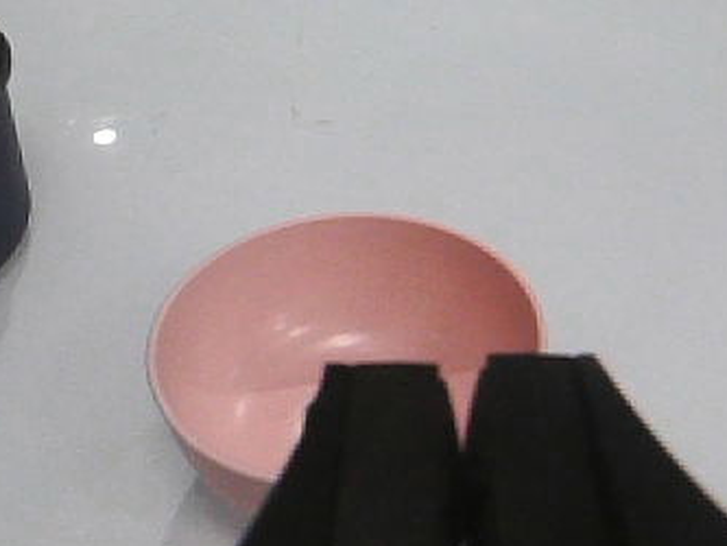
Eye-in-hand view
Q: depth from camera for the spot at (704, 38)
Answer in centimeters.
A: Depth: 65.8 cm.
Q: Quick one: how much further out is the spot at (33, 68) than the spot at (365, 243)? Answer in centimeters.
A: Roughly 22.2 cm.
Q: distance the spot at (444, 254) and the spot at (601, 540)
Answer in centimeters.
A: Approximately 32.4 cm.
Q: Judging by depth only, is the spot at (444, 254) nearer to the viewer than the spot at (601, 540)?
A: no
